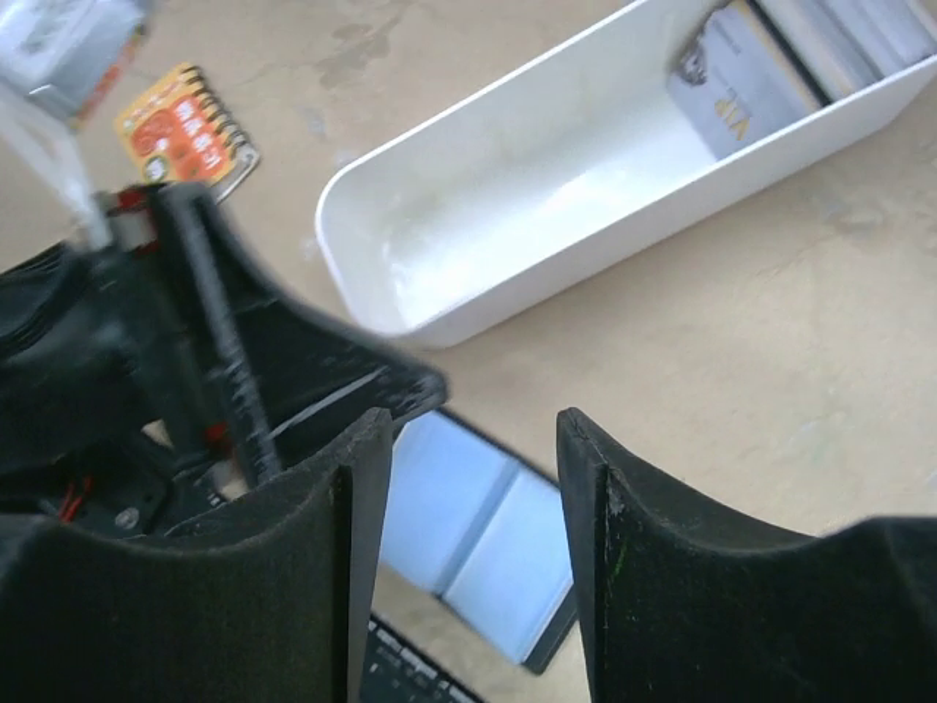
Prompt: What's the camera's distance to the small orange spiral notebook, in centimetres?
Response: It's about 43.1 centimeters away.

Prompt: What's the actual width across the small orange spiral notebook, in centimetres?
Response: It measures about 8.5 centimeters.

